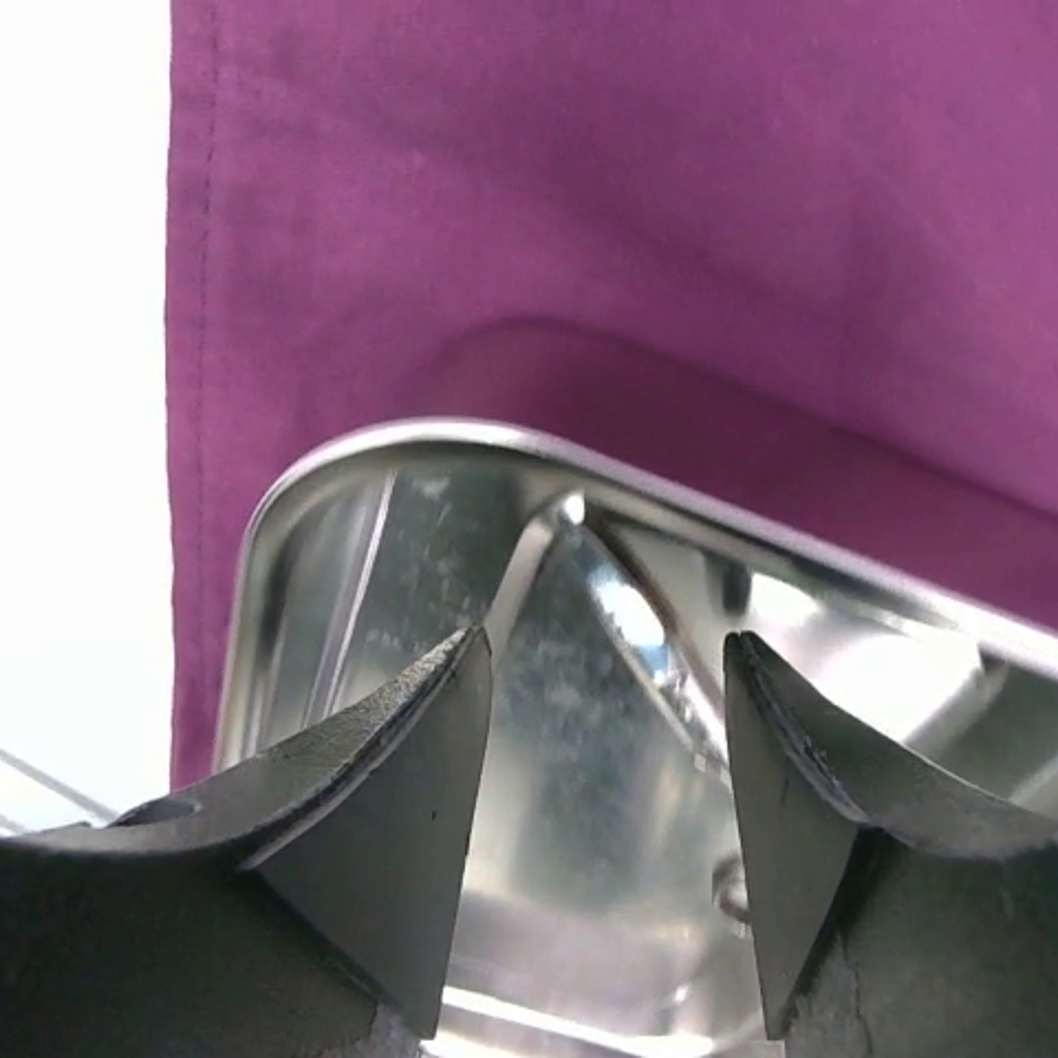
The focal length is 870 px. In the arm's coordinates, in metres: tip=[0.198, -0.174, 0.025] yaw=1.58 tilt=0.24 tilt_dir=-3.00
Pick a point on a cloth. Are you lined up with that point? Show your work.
Cloth: at (1026, 241)
Spot straight below the gripper: (612, 597)
Error right in the image ~ 0.056 m
Error up in the image ~ 0.067 m
Image right, in the arm's axes = (cos(yaw), sin(yaw)) = (cos(1.58), sin(1.58)) = (-0.009, 1.000)
Image up, in the arm's axes = (-sin(yaw), cos(yaw)) = (-1.000, -0.009)
Move = error right * image right + error up * image up = 0.056 * (-0.009, 1.000) + 0.067 * (-1.000, -0.009) = (-0.068, 0.055) m
New position = tip + move = (0.198, -0.174) + (-0.068, 0.055) = (0.130, -0.119) m
Length of the move = sqrt((-0.068)**2 + 0.055**2) = 0.087 m
Lined up (within 0.02 m)? 0.087 >= 0.02, so no
